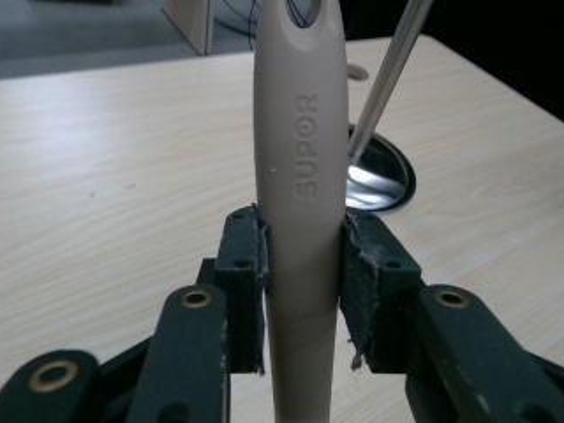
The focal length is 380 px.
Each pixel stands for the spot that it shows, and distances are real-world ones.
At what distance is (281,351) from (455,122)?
20.37 inches

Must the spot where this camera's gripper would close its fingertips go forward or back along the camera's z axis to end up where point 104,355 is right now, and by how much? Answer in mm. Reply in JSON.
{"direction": "forward", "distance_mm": 130}

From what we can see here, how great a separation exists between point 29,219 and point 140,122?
154mm

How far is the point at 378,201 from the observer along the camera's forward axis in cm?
38.6

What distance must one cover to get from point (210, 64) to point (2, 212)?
12.47 inches

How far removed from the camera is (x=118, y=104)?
0.41 m

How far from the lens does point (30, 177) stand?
1.068 feet

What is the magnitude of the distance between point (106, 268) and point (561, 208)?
1.617ft

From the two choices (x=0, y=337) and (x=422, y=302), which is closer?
(x=422, y=302)

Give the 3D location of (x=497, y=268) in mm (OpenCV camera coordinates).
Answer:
(206, 55, 369)

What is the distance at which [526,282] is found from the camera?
1.196 ft

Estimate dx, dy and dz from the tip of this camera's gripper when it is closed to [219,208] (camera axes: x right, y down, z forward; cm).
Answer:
(-6.3, -1.0, 23.2)

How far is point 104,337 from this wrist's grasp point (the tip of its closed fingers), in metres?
0.20

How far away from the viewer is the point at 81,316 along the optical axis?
25.7 cm

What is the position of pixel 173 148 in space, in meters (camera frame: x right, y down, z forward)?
(-0.110, -0.064, 0.385)

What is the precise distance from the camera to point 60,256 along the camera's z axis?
283 millimetres

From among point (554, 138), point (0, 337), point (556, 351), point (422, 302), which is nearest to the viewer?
point (422, 302)

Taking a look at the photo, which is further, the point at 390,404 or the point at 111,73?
the point at 111,73

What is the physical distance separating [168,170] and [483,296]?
311 mm

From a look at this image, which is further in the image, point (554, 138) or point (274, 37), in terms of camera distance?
point (554, 138)

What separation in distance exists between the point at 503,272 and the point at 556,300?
0.05 metres

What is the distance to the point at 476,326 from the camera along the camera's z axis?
6.4 cm

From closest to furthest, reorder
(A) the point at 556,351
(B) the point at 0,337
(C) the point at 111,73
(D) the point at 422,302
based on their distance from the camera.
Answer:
(D) the point at 422,302 < (B) the point at 0,337 < (A) the point at 556,351 < (C) the point at 111,73

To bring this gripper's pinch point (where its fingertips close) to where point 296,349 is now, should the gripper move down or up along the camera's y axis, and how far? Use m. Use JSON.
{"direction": "down", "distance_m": 0.031}

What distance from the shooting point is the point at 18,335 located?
0.24 metres

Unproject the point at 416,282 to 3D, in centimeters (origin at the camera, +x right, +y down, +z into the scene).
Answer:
(2.7, 1.4, 7.7)

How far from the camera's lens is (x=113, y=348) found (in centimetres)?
24.8
